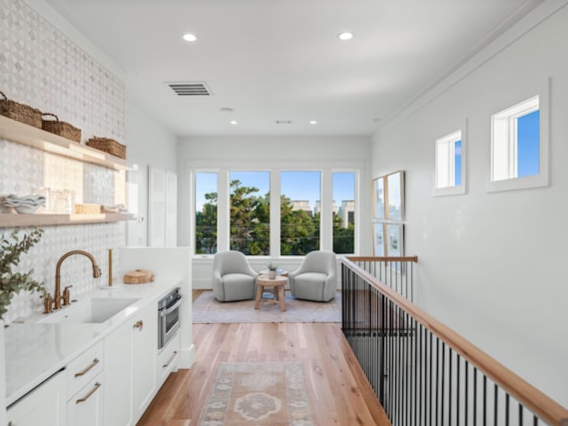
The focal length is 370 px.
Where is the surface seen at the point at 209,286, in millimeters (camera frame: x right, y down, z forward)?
(-1368, 1347, 6649)

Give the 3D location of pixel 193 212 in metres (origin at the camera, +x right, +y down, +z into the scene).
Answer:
(-1.70, -0.02, 6.81)

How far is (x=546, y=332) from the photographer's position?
2388 millimetres

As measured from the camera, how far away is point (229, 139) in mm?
6693

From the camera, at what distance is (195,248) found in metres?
6.81

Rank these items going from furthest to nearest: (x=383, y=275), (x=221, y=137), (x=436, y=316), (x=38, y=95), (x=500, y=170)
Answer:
1. (x=221, y=137)
2. (x=383, y=275)
3. (x=436, y=316)
4. (x=500, y=170)
5. (x=38, y=95)

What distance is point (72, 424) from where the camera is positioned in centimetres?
158

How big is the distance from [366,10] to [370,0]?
0.11 meters

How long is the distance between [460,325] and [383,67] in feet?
8.23

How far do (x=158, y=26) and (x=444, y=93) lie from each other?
2825 mm

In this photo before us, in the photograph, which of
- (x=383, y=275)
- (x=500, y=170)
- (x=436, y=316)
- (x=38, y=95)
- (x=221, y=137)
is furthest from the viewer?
(x=221, y=137)

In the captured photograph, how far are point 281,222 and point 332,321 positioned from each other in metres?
2.53

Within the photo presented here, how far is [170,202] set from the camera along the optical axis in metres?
6.14

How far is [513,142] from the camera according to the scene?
2.91m

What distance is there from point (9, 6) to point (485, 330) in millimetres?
3990

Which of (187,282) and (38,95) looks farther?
(187,282)

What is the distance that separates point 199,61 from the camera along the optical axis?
331cm

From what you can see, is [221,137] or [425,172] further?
[221,137]

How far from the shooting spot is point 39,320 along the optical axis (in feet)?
6.72

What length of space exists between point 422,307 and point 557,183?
2350 millimetres

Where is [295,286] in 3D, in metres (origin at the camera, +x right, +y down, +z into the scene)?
(0.19, 1.18, 5.88)

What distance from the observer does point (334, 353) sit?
374 centimetres

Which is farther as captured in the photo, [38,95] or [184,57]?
[184,57]
